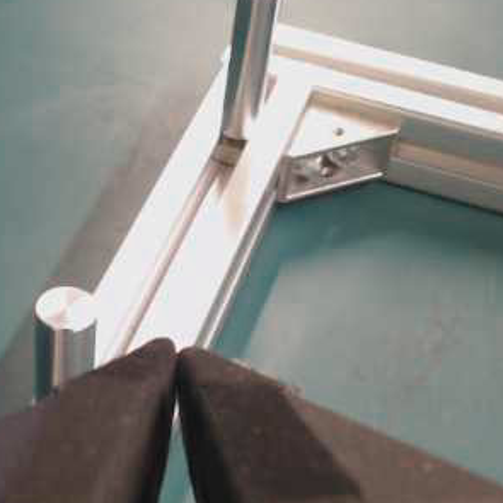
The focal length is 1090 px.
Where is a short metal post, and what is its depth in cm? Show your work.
Location: (63, 312)
Opposite edges: (36, 342), (94, 342)
Size in pixels = 94 − 36 = 58 px
Physical size ≈ 1.1 cm
Depth = focal length × physical size ÷ size in pixels = 1090 × 1.1 ÷ 58 = 20.7 cm
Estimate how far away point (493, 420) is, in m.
0.30
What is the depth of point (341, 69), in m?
0.38
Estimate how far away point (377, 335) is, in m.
0.32
